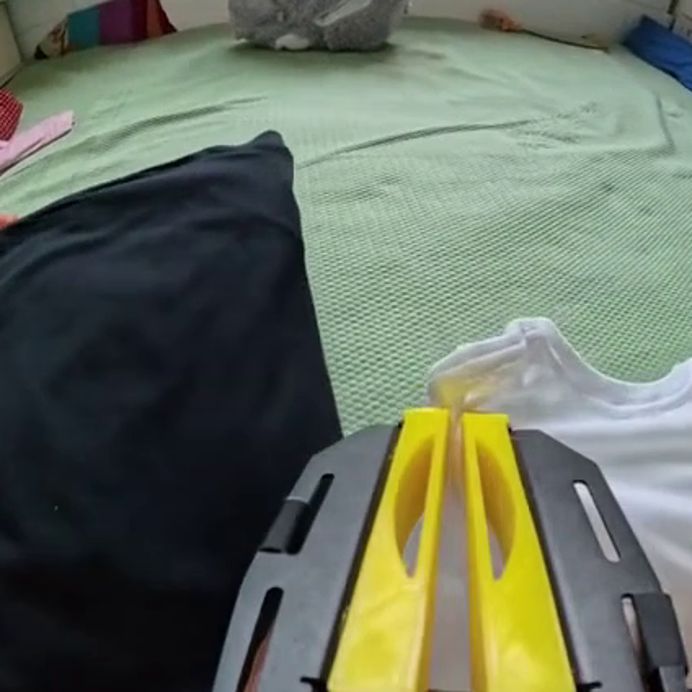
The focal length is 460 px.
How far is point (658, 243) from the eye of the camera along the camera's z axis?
0.557m

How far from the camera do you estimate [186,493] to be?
25.4 centimetres

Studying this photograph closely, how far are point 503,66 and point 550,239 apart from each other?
2.753 feet

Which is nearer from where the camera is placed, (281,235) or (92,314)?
(92,314)

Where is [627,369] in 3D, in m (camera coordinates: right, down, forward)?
(0.291, 0.015, 0.419)

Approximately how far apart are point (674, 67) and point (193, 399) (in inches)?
74.63

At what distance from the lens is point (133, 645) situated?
205 mm

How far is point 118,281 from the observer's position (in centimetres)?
32.3

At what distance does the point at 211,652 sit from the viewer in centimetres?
21.9

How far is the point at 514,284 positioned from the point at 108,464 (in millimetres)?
438

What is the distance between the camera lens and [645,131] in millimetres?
846

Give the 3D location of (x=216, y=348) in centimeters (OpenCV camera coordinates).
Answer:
(-8.6, 0.0, 30.6)

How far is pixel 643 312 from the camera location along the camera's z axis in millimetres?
470

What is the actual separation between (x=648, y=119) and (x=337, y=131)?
0.770m

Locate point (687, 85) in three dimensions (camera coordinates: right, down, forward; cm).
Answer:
(109.4, -99.1, 119.5)

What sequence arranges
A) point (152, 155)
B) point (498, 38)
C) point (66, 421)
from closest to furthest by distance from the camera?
point (66, 421) < point (152, 155) < point (498, 38)

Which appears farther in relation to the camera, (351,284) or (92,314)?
(351,284)

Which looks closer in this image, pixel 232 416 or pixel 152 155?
pixel 232 416

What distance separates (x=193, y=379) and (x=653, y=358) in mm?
448

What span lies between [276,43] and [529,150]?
0.820 meters

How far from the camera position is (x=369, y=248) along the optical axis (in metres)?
0.534

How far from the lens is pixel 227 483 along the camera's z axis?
265 millimetres

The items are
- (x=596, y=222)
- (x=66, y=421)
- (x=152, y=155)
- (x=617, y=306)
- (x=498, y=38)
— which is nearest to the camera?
(x=66, y=421)
